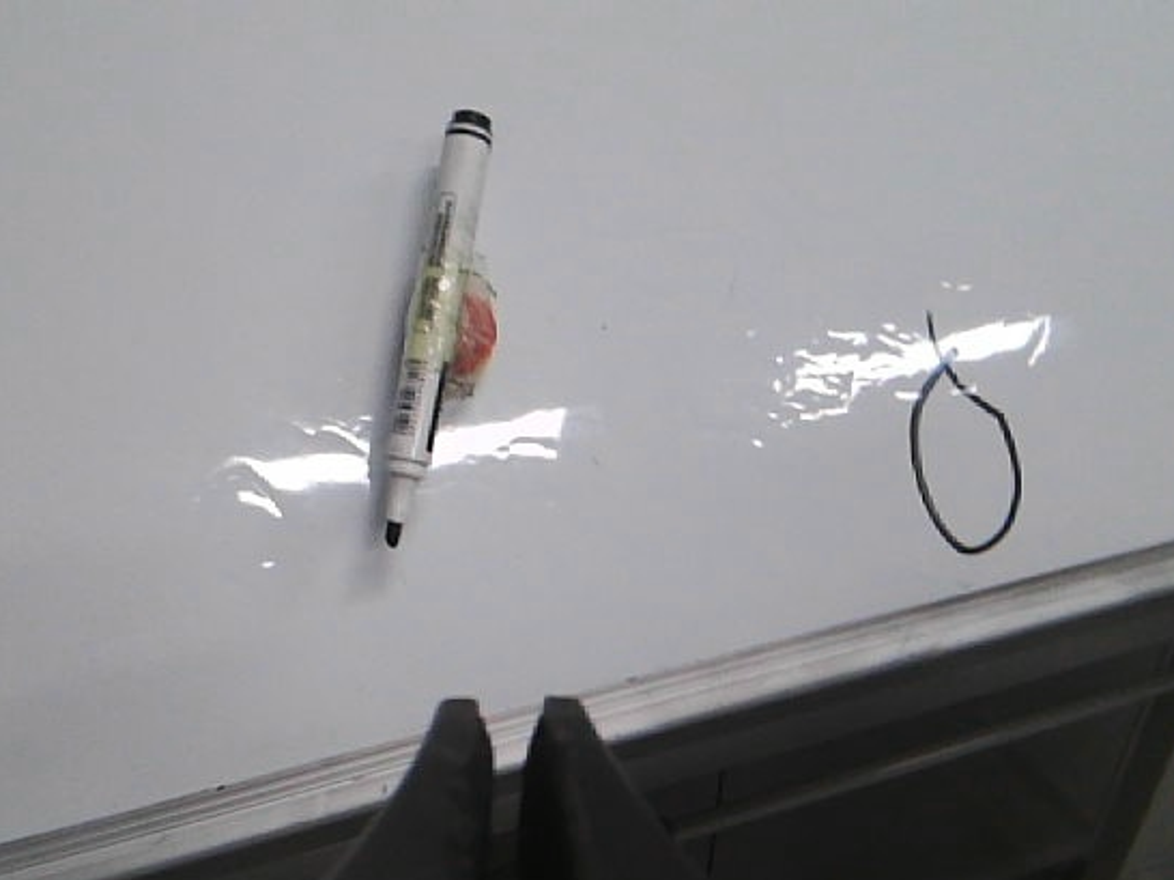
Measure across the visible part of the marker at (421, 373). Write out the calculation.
True span ≈ 13.5 cm
Edges: (388, 542), (474, 112)
Apparent span = √((474 − 388)² + (542 − 112)²) = 439 px
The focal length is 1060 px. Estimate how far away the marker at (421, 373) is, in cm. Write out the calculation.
Distance = focal length × true span ÷ apparent span = 1060 × 13.5 ÷ 439 = 32.6 cm
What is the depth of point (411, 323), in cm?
32.7
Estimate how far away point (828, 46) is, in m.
0.395
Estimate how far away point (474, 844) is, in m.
0.084
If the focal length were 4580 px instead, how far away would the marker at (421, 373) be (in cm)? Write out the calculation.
Distance = focal length × true span ÷ apparent span = 4580 × 13.5 ÷ 439 = 140.8 cm
